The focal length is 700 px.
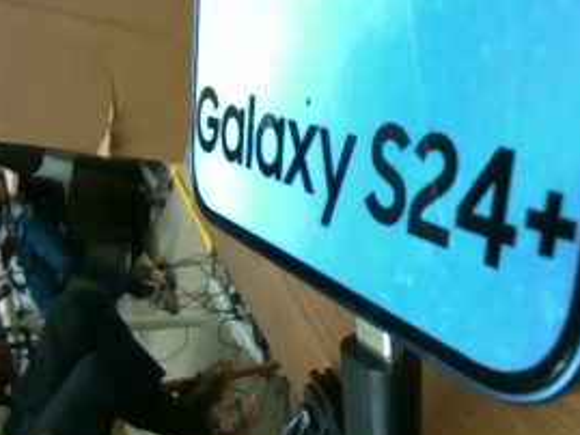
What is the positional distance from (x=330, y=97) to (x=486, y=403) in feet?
1.220

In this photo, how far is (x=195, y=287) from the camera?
2876 mm

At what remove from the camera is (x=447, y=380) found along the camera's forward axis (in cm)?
43.6

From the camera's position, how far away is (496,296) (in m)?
0.051

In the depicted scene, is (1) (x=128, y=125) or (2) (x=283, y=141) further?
(1) (x=128, y=125)

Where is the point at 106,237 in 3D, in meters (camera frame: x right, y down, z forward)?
(-0.771, 0.095, 3.181)

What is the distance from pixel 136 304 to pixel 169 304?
0.538ft

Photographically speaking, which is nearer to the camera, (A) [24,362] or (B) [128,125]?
(B) [128,125]

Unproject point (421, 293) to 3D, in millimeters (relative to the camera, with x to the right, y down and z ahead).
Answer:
(11, 7, 58)

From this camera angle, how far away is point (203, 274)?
2.816m

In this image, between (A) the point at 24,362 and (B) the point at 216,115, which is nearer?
(B) the point at 216,115

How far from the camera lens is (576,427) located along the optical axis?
0.339m

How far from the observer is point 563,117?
4.6 centimetres

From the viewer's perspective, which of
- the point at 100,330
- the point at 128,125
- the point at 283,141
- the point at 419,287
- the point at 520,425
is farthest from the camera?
the point at 100,330

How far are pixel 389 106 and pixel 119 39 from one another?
744 mm

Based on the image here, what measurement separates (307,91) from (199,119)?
0.029 m

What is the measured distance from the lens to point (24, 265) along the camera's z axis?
9.610 ft

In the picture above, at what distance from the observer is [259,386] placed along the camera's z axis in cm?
217.4

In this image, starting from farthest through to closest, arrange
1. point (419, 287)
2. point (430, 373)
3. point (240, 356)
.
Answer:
point (240, 356), point (430, 373), point (419, 287)

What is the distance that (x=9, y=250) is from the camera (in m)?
2.930

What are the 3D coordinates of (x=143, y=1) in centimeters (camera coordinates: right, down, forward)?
(-14.4, -21.9, 75.7)

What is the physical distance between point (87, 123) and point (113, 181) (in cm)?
244.0
